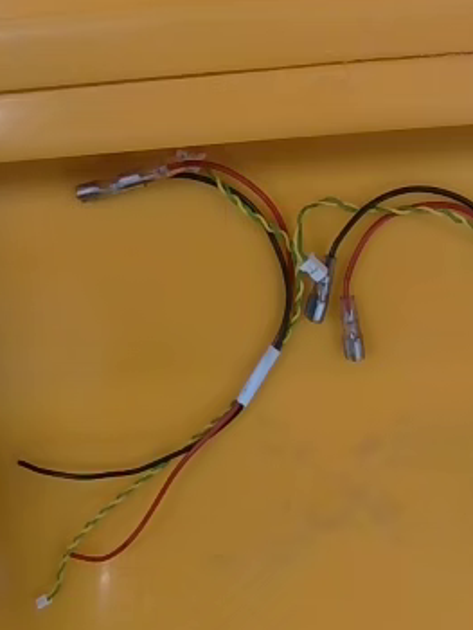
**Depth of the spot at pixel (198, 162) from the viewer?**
Its depth is about 0.227 meters.

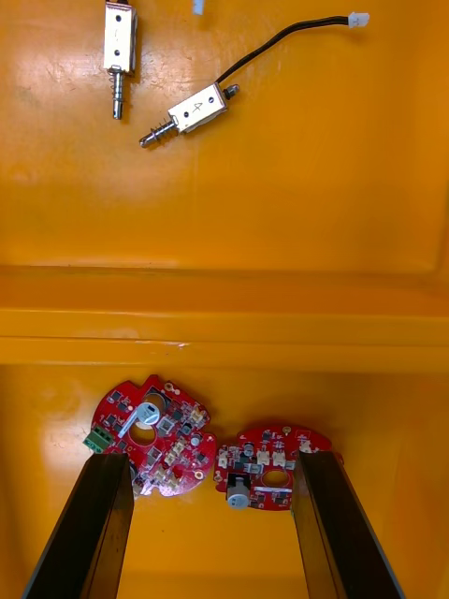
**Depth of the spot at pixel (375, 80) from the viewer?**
Its depth is about 0.201 meters.

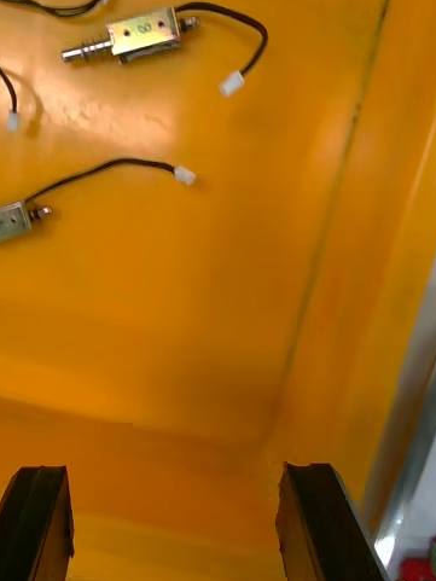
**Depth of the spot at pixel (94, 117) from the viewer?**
Its depth is about 0.211 meters.

